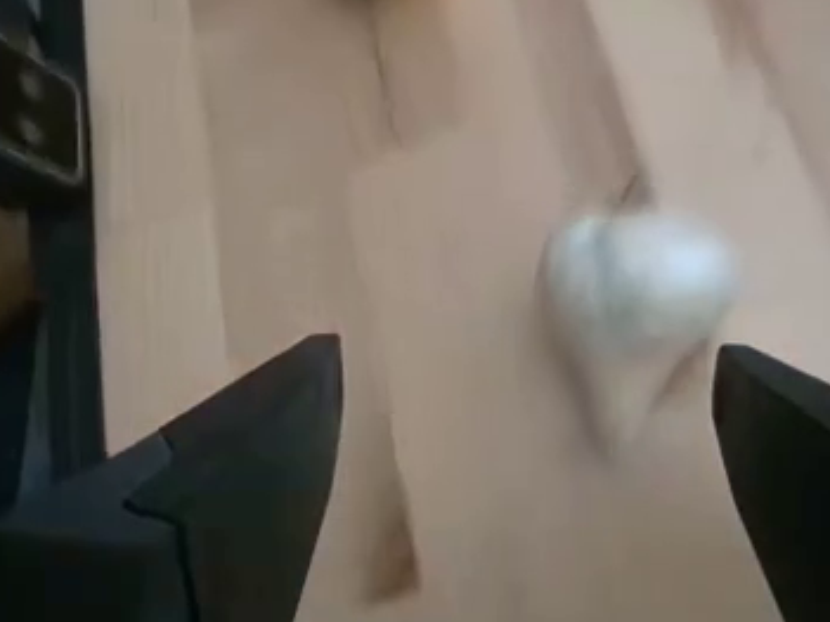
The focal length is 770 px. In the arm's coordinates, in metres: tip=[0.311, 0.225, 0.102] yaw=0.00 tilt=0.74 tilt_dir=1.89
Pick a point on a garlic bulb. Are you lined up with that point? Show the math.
Garlic bulb: pixel (632, 289)
Spot straight below the gripper: (618, 431)
Error right in the image ≈ 0.008 m
Error up in the image ≈ 0.029 m
Image right, in the arm's axes = (cos(yaw), sin(yaw)) = (cos(0.00), sin(0.00)) = (1.000, 0.000)
Image up, in the arm's axes = (-sin(yaw), cos(yaw)) = (0.000, 1.000)
Move = error right × image right + error up × image up = 0.008 × (1.000, 0.000) + 0.029 × (0.000, 1.000) = (0.008, 0.029) m
Target = tip + move = (0.311, 0.225) + (0.008, 0.029) = (0.319, 0.254) m
Length of the move = √(0.008² + 0.029²) = 0.030 m
Lined up (within 0.02 m)? 0.030 ≥ 0.02, so no
